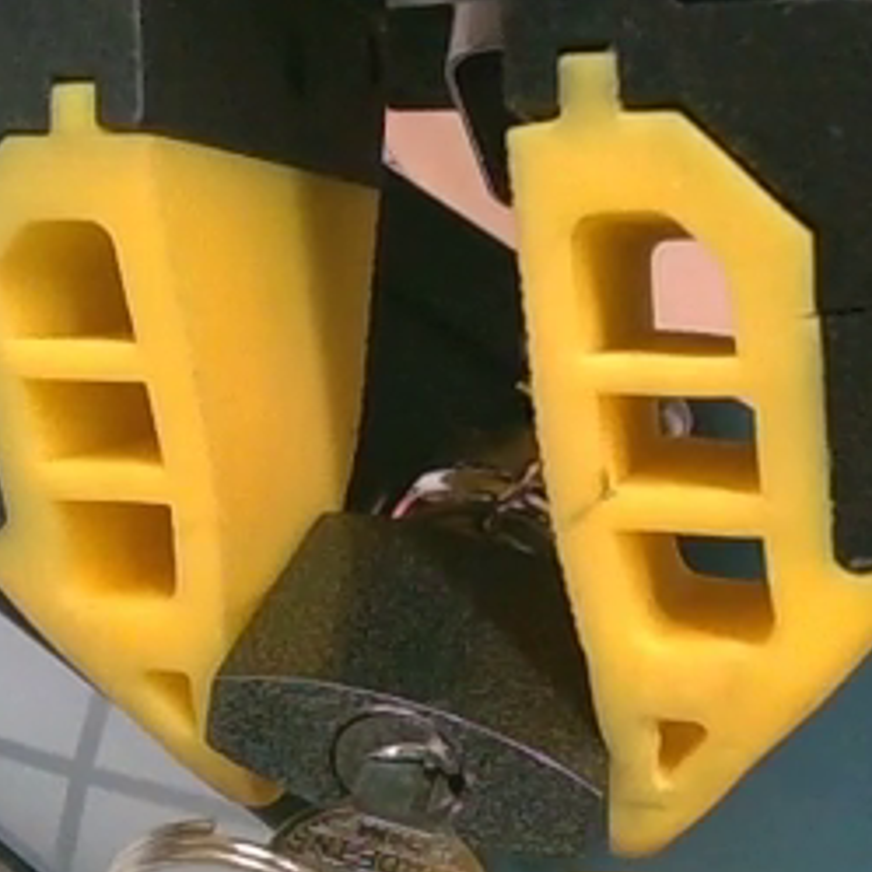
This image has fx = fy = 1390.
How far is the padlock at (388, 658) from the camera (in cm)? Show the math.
Physical span ≈ 2.8 cm
Edges: (250, 620), (594, 716)
Apparent span = √((594 − 250)² + (716 − 620)²) = 357 px
Depth = focal length × physical span ÷ apparent span = 1390 × 2.8 ÷ 357 = 10.9 cm
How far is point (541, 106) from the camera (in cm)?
8.5
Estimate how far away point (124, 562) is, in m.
0.115
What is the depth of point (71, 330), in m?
0.105
